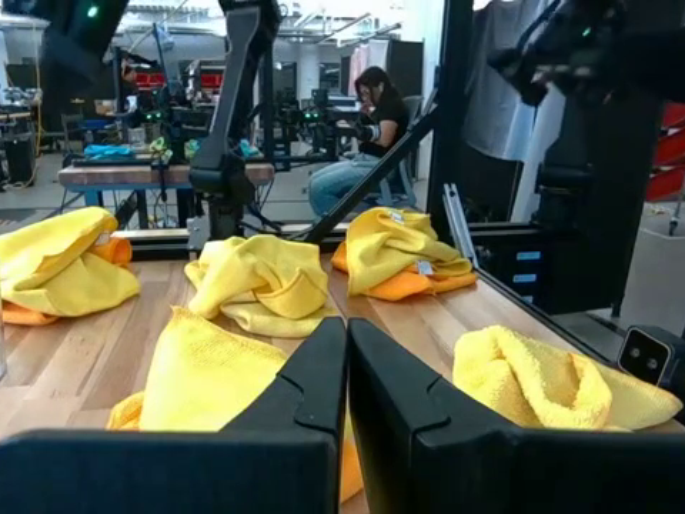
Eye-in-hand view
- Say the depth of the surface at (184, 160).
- It's roughly 1.81m from the lens.
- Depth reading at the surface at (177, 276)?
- It's roughly 0.67m from the lens.
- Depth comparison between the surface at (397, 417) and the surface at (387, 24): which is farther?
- The more distant is the surface at (387, 24).
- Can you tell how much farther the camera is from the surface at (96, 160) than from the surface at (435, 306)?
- The surface at (96, 160) sits 1.21m further back.
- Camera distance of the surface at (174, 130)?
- The camera is 1.77m from the surface at (174, 130).
